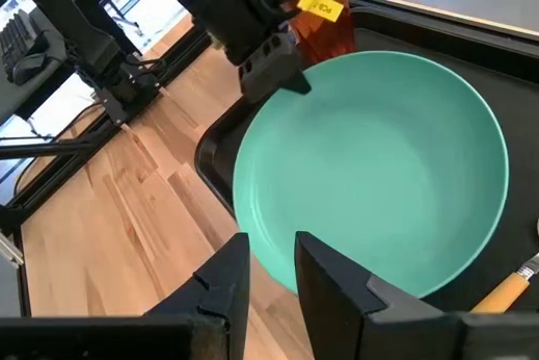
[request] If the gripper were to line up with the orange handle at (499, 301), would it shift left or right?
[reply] Looks like right.
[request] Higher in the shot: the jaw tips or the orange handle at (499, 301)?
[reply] The jaw tips are higher in the shot.
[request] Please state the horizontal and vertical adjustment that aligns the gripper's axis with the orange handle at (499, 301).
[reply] Go 0.200 meters to the right and 0.128 meters down.
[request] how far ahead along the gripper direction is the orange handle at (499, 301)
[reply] I'd say 0.129 meters.
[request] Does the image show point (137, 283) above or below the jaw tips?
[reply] Point (137, 283) appears below the jaw tips in the image.
